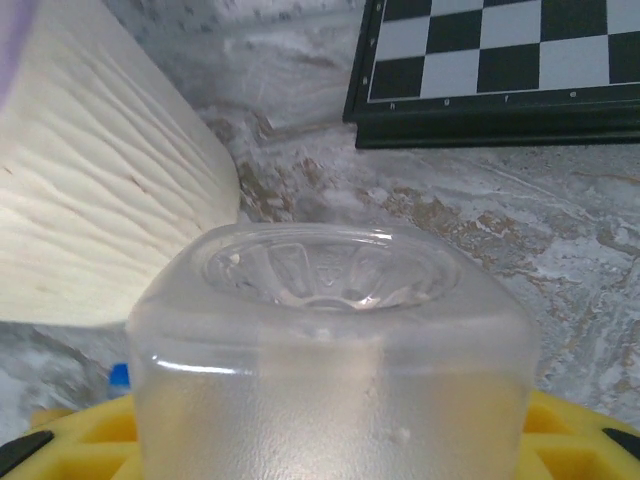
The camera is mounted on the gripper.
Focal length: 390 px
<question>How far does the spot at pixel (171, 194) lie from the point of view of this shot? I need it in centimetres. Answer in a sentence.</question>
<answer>The camera is separated from the spot at pixel (171, 194) by 27.4 centimetres.</answer>
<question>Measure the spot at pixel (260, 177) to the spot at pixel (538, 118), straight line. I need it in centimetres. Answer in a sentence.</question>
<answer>Taking depth into account, the spot at pixel (260, 177) and the spot at pixel (538, 118) are 23.2 centimetres apart.</answer>
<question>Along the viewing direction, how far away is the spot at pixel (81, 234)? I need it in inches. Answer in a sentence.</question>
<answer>The distance from the camera to the spot at pixel (81, 234) is 8.8 inches.</answer>
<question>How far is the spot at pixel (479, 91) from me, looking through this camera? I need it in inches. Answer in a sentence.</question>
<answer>The range from the camera to the spot at pixel (479, 91) is 10.9 inches.</answer>
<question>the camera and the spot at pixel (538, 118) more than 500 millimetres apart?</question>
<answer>no</answer>
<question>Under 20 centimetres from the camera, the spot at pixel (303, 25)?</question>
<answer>no</answer>
